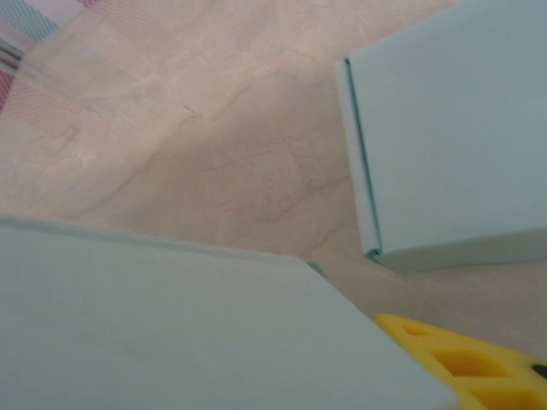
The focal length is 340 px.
<question>Where along the depth axis is the point at (x=455, y=260), counting from the camera (millimetres)?</question>
<answer>about 138 millimeters</answer>
<question>Estimate the camera's range to the point at (x=28, y=66). Report lengths in millimetres.</question>
<answer>about 602 millimeters</answer>
<question>Do you think the point at (x=287, y=254) or the point at (x=181, y=137) is closer to the camera?</question>
<answer>the point at (x=287, y=254)</answer>
<question>What's the camera's distance to the point at (x=268, y=166) (millimetres)?</question>
<answer>about 226 millimeters</answer>
<question>I want to know how far the point at (x=110, y=196) is from the camera. Report lengths in millimetres.</question>
<answer>about 322 millimeters</answer>
<question>Depth reading at the point at (x=328, y=240) (millimetres)?</question>
<answer>about 187 millimeters</answer>
